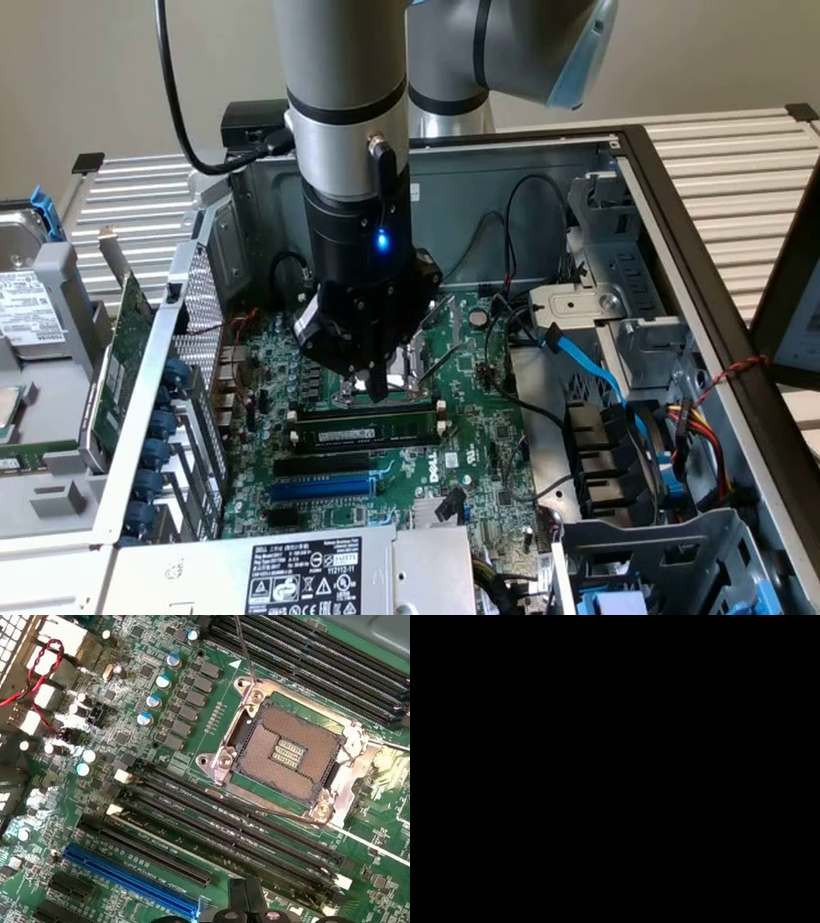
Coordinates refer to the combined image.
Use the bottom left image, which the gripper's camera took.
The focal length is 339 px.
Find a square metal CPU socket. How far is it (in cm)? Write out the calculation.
Pixel: (288, 752)
Opposite edges: (247, 734), (328, 773)
Apparent size = sqrt((328 - 247)^2 + (773 - 734)^2) = 90 px
True size: about 5.9 cm
Distance from the camera = focal length * true size / apparent size = 339 * 5.9 / 90 = 22.2 cm
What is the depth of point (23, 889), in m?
0.216
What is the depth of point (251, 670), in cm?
20.4
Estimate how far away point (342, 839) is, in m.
0.222
